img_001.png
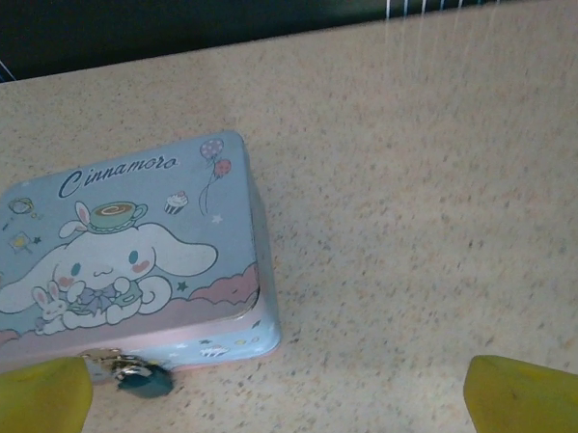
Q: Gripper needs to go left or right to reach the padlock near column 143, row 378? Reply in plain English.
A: Left!
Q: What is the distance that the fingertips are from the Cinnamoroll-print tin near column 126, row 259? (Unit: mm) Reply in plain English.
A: 139mm, roughly.
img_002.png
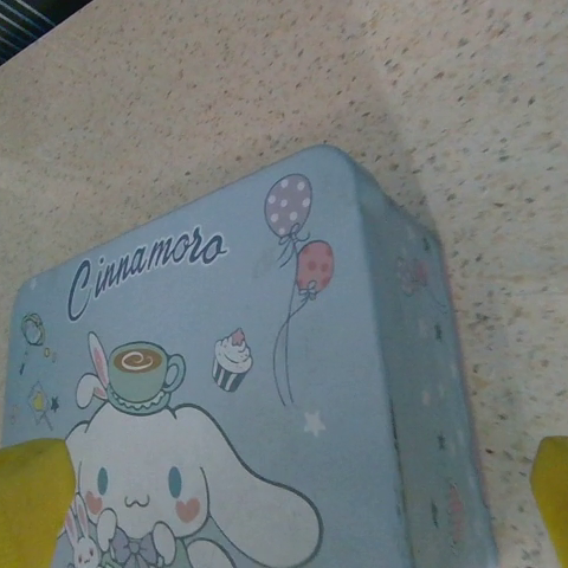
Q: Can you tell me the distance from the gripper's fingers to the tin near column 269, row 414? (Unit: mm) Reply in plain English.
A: It measures 23mm.
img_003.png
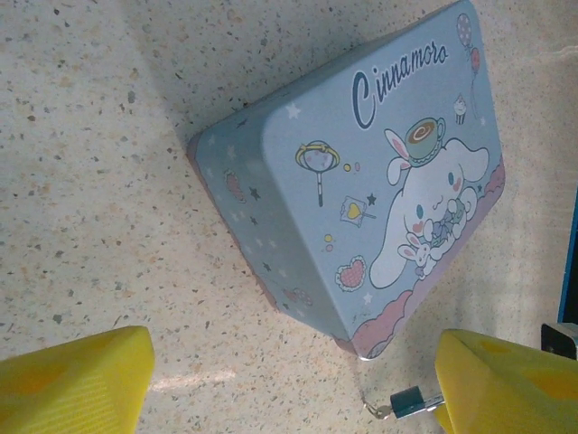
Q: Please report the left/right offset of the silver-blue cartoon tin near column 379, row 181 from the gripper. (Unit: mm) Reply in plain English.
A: From here, 39mm to the right.
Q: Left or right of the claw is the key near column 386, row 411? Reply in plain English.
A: That's right.
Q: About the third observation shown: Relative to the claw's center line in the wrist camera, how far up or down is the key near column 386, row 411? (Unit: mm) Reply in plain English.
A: 214mm down in the wrist view.
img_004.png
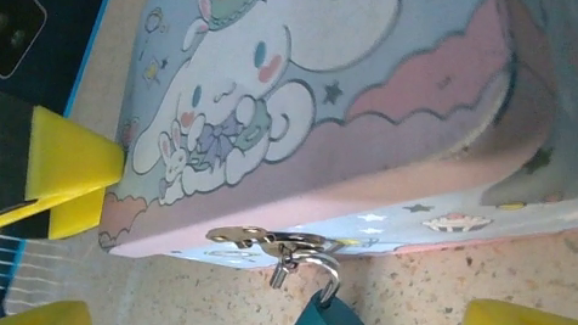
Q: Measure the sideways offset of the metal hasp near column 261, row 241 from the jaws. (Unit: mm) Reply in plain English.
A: My estimate is 4mm to the left.
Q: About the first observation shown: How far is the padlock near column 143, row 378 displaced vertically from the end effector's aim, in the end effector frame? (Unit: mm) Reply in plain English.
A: Roughly 97mm down.
